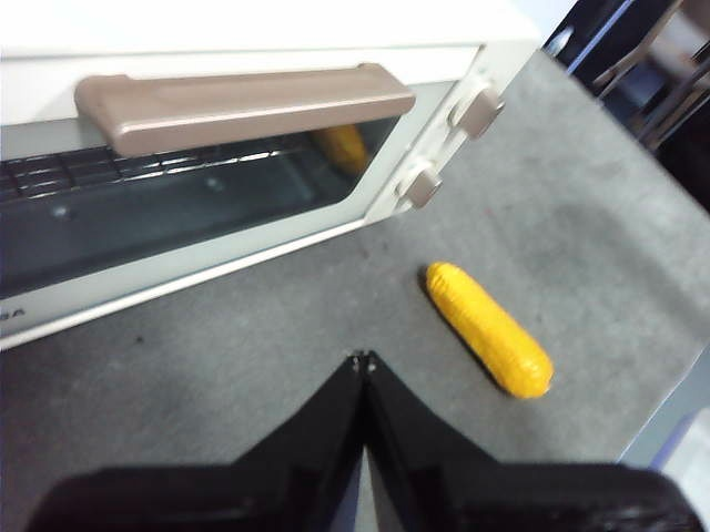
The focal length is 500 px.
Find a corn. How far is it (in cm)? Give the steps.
Pixel: (489, 327)
Opposite edges: (429, 264), (544, 393)
Apparent size = sqrt((544 - 429)**2 + (393 - 264)**2) = 173 px
True size ~ 13.6 cm
Distance = focal length * true size / apparent size = 500 * 13.6 / 173 = 39.3 cm
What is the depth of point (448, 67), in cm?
27.8
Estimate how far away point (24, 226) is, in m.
0.194
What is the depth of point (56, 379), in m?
0.280
